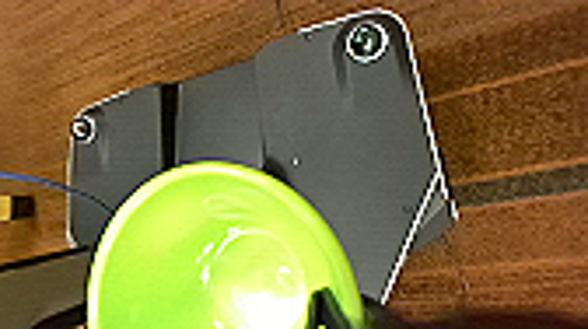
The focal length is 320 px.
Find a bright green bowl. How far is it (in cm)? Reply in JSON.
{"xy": [222, 257], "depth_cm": 17.1}
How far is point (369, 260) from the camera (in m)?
0.389
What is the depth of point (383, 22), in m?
0.423
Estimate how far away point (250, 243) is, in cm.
17.1
